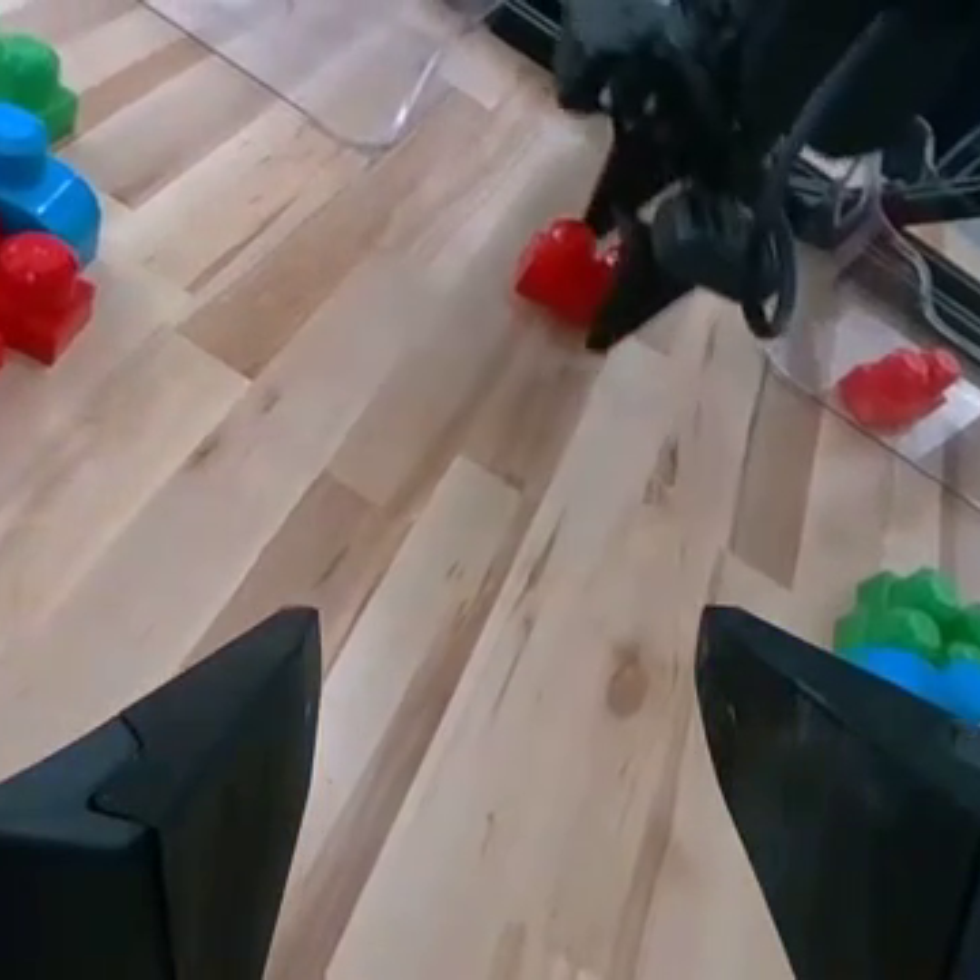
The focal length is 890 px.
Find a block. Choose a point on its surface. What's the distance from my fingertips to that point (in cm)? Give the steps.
Where the fingertips would meet: pixel (520, 652), depth ≈ 11.0 cm
Block: pixel (567, 268), depth ≈ 45.3 cm
Ahead = object depth - fingertip depth = 45.3 - 11.0 = 34.3 cm
Right of the fingertips ≈ 5.6 cm
Down from the fingertips ≈ -13.7 cm
Total distance = √(ahead² + right² + down²) = √(34.3² + 5.6² + (-13.7)²) = 37.4 cm
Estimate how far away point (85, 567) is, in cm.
29.7
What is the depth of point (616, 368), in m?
0.465
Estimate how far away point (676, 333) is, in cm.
50.4
